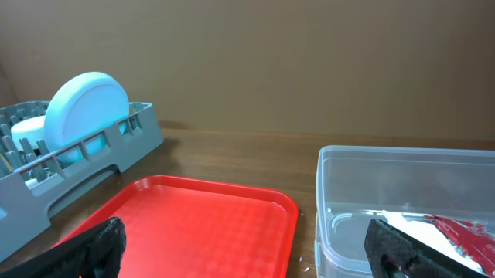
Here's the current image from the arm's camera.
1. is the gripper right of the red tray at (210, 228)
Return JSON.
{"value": true}
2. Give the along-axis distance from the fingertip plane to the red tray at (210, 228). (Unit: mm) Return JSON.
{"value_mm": 194}
